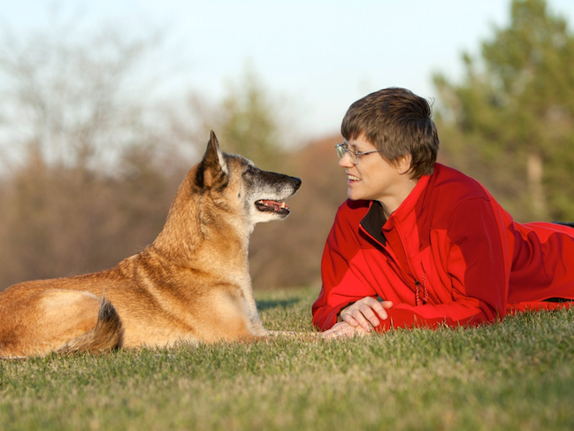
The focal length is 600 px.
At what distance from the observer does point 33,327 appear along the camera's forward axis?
15.3 feet

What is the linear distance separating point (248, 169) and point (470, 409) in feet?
12.8

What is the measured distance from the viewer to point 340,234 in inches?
213

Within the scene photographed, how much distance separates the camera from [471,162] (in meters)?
36.3

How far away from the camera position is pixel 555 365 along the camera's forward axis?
3.19 metres

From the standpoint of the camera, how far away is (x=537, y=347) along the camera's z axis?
11.7 feet

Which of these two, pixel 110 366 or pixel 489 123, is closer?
pixel 110 366

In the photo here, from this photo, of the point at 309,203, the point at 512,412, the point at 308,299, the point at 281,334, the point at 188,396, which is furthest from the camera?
the point at 309,203

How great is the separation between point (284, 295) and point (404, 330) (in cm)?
591

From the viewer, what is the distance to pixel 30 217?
25.8 metres

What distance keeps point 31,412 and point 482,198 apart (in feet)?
10.7

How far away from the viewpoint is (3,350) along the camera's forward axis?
4.63 m

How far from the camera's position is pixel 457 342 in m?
3.75

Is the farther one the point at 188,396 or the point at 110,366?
the point at 110,366

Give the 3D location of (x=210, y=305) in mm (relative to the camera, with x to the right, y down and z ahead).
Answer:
(-665, 780, 5143)

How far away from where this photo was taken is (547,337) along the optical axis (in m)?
3.78

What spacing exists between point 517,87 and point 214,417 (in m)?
37.2

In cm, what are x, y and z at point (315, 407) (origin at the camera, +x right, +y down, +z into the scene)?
(13, 87, 271)

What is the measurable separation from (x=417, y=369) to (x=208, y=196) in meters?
2.86

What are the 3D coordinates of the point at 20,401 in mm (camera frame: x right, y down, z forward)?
(-1500, 1046, 3342)

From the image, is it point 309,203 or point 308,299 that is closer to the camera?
point 308,299

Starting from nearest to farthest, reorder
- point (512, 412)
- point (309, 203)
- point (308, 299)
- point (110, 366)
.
point (512, 412), point (110, 366), point (308, 299), point (309, 203)

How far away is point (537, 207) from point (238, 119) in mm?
18357
